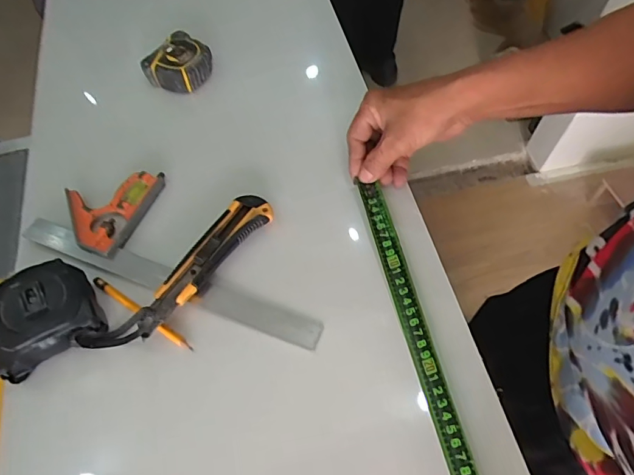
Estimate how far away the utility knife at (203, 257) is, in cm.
42.1
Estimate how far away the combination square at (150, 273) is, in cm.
44.7
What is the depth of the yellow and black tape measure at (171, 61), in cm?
54.5
